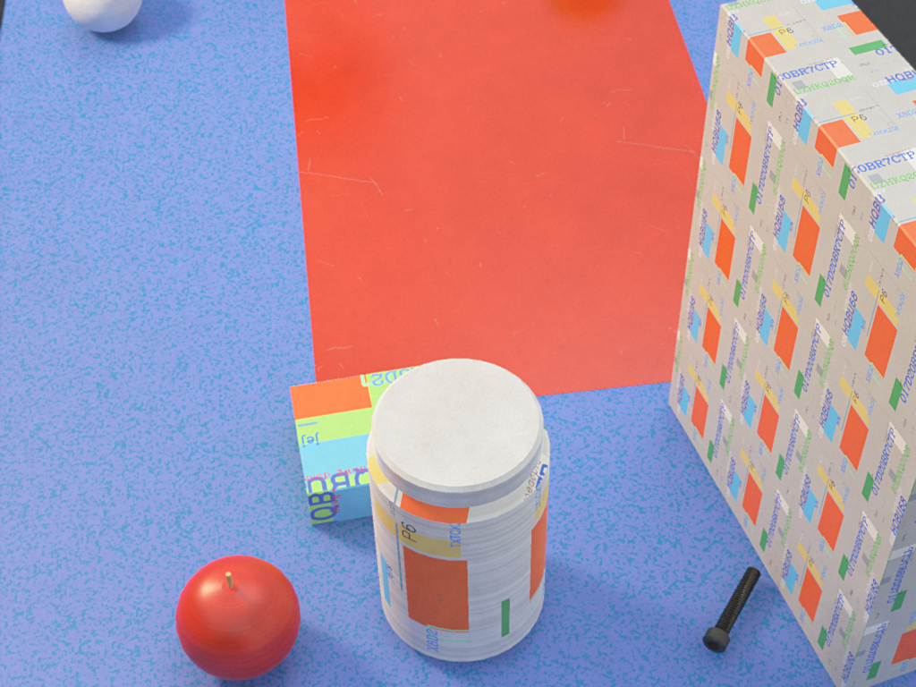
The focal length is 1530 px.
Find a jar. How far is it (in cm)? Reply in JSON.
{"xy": [460, 507], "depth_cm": 66.3}
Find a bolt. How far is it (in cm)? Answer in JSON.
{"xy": [731, 612], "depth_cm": 76.5}
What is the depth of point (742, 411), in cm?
76.5
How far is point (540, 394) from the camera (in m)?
0.874
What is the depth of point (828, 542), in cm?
70.9
